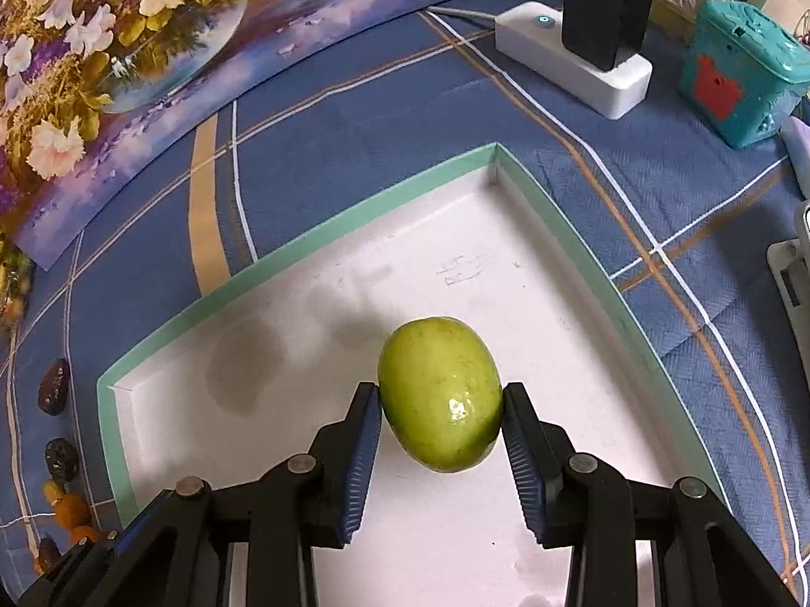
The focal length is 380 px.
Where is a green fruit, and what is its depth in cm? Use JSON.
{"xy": [437, 371], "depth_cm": 10.4}
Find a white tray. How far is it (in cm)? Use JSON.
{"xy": [444, 580], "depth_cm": 13.7}
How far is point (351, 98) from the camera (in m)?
0.247
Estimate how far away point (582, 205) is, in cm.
18.8
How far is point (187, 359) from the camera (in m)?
0.196
